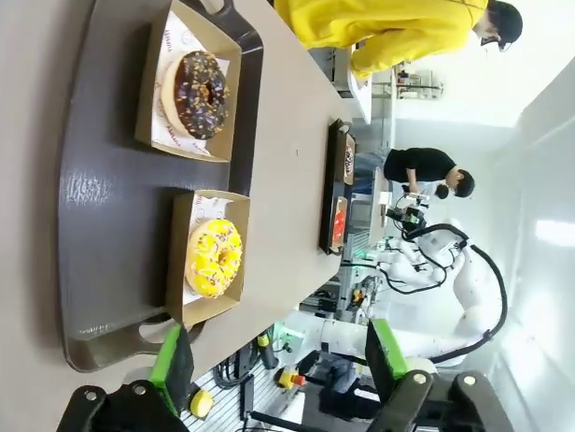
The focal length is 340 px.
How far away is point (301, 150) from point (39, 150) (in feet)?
1.87

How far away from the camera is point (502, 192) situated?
3925mm

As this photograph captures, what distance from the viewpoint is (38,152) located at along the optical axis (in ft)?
0.64

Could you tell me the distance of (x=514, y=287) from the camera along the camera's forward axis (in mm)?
3432

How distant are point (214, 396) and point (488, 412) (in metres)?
0.80

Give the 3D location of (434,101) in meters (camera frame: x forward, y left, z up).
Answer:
(4.142, -2.010, 1.567)

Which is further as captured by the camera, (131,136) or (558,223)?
(558,223)

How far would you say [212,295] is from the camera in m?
0.38

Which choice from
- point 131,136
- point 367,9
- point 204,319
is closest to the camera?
point 131,136

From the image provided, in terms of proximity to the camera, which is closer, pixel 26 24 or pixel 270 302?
pixel 26 24

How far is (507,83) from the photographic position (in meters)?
3.66

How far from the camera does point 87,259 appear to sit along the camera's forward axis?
24.7cm

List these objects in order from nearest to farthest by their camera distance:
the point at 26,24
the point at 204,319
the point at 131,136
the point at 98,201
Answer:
the point at 26,24 → the point at 98,201 → the point at 131,136 → the point at 204,319

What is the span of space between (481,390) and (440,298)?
4486 mm

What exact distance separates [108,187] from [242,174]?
21.1cm

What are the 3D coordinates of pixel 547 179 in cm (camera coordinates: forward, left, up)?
(293.1, -287.3, 41.9)

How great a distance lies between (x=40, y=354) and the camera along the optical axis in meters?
0.20

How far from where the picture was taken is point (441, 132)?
13.836ft

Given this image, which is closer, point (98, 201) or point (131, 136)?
point (98, 201)

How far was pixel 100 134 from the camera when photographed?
0.25m

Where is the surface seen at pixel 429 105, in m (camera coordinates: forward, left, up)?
(4.168, -1.944, 1.514)

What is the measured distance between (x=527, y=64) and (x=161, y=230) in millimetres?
4825

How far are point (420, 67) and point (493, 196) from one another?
2.08m
